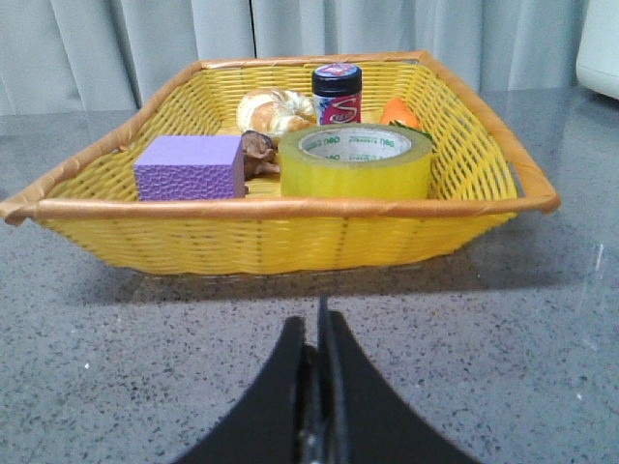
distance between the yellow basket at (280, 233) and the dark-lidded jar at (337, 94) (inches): 8.8
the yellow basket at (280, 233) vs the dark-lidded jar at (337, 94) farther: dark-lidded jar
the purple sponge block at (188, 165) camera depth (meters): 0.291
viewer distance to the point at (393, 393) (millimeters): 79
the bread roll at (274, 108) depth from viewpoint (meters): 0.481
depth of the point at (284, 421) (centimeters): 7.0
